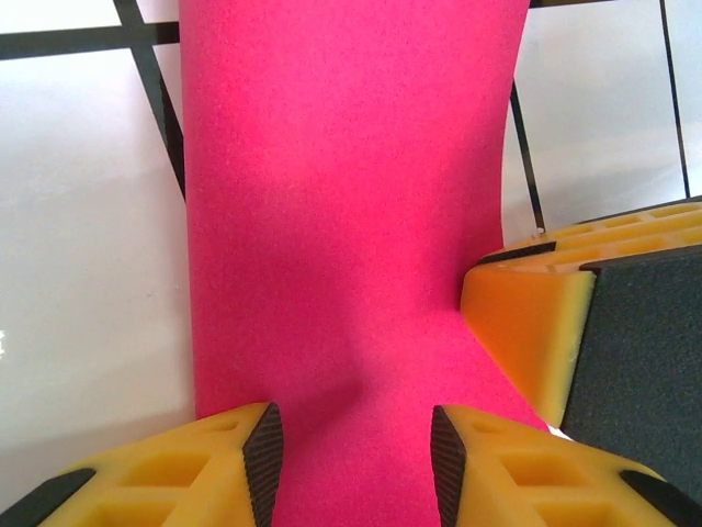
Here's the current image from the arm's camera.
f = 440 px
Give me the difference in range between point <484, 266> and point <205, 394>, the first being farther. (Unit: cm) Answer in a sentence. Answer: Point <484, 266> sits 2.5 cm further back.
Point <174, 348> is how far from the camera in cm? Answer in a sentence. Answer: It's about 8.5 cm away.
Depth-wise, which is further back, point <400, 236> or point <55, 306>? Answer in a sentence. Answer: My answer is point <400, 236>.
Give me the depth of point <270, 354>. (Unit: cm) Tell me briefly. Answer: Approximately 9.1 cm.
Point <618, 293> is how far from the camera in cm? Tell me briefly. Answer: About 8.0 cm from the camera.
